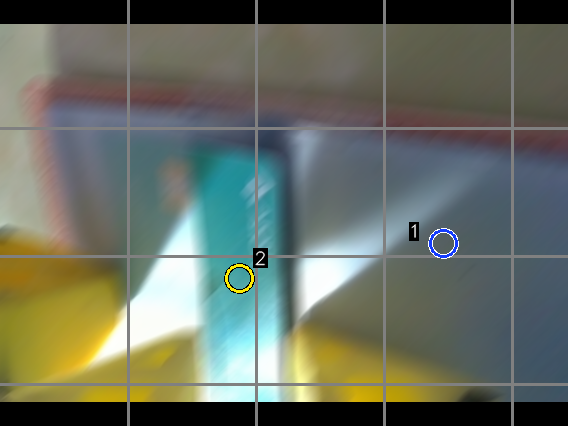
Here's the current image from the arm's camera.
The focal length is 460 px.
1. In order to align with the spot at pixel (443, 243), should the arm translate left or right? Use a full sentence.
Horizontally, the spot at pixel (443, 243) is offset from the gripper to the right.
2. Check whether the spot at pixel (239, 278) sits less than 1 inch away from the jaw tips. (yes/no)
Yes.
